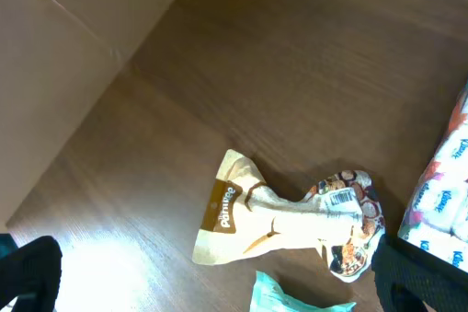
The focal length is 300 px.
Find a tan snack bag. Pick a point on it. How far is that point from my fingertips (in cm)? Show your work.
Where the fingertips would meet: at (225, 253), depth ≈ 9.5 cm
Tan snack bag: at (256, 224), depth ≈ 36.0 cm
Ahead = object depth - fingertip depth = 36.0 - 9.5 = 26.5 cm
Right of the fingertips ≈ 3.4 cm
Down from the fingertips ≈ 5.9 cm
Total distance = √(ahead² + right² + down²) = √(26.5² + 3.4² + 5.9²) = 27.4 cm
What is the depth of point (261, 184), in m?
0.377
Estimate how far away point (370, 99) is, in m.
0.394
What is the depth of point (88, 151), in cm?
54.6
